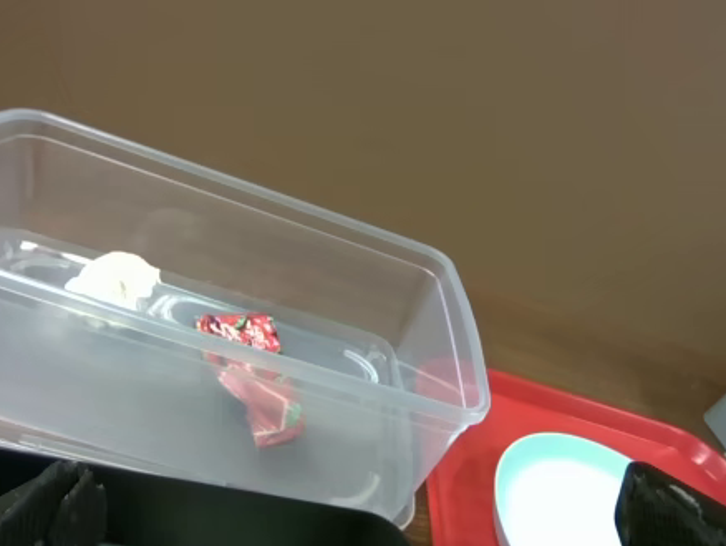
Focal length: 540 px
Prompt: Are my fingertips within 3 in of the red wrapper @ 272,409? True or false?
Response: False

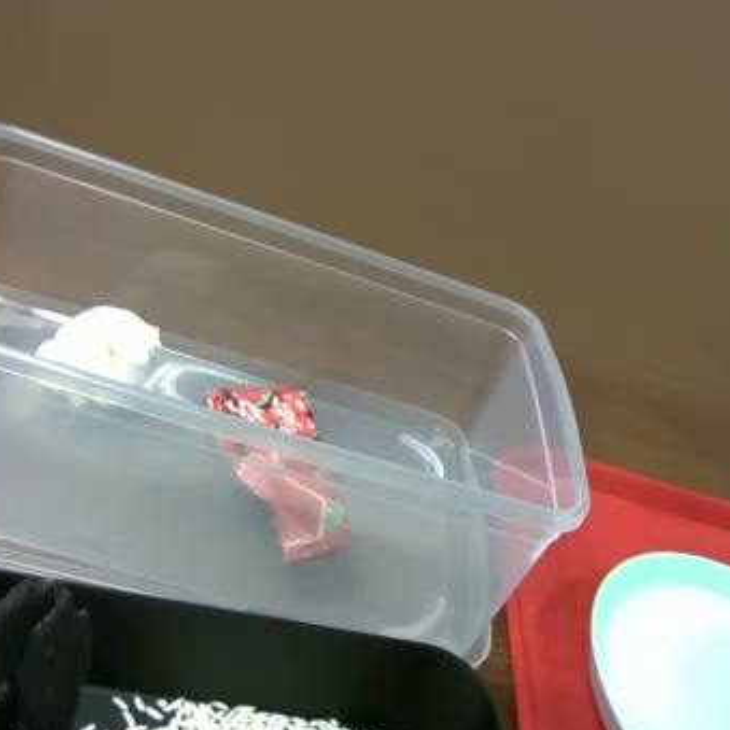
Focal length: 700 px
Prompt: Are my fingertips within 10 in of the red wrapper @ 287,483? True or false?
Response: True

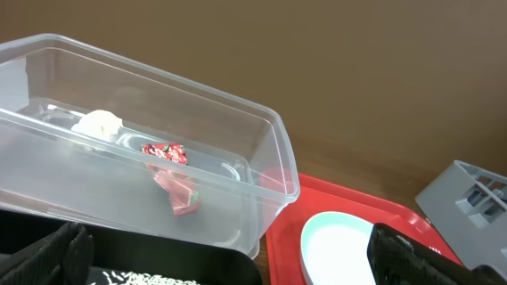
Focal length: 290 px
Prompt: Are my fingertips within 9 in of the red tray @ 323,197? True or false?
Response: False

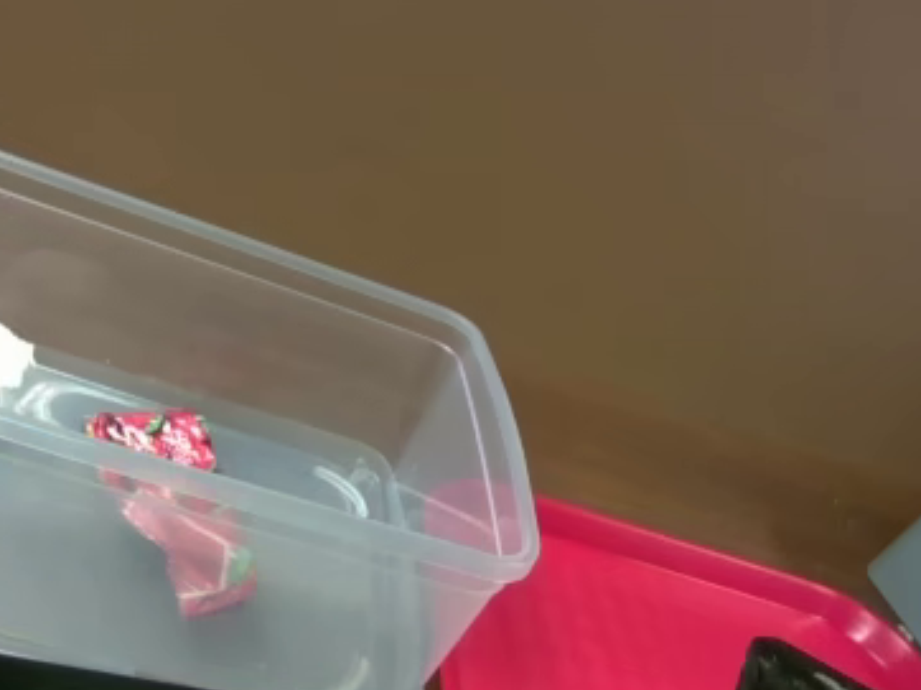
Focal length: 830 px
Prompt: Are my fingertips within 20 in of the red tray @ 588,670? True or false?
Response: True

